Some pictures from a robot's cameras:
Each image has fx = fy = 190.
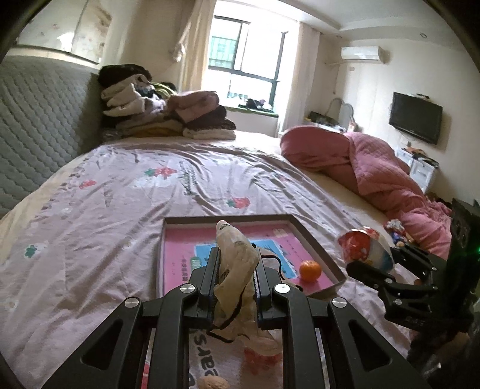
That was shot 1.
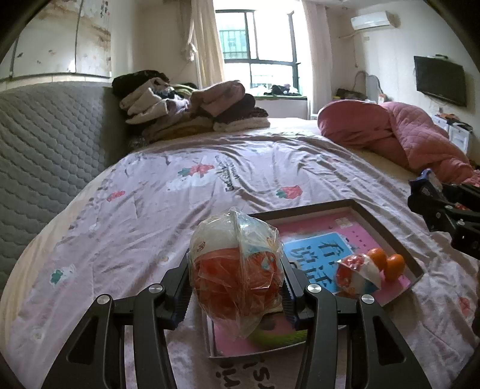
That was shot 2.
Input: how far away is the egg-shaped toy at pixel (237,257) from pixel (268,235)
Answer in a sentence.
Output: I get 0.021 m.
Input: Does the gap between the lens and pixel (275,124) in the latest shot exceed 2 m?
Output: No.
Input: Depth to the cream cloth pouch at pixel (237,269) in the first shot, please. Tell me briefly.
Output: 0.090 m from the camera.
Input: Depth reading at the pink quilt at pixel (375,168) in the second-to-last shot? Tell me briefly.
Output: Somewhere near 0.643 m.
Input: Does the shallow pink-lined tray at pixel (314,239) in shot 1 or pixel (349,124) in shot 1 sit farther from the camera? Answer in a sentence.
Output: That would be pixel (349,124) in shot 1.
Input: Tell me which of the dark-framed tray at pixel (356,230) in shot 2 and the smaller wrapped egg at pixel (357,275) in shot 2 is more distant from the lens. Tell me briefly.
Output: The dark-framed tray.
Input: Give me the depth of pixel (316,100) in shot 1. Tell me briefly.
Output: Depth: 2.740 m.
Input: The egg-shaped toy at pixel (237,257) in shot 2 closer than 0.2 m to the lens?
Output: Yes.
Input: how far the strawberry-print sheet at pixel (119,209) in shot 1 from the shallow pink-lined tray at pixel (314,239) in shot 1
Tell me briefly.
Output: Just about 0.452 m.
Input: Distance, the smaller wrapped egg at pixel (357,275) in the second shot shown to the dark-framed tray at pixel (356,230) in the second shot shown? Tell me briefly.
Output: Close to 0.153 m.
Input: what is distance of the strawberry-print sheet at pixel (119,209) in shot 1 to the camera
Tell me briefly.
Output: Around 0.385 m.
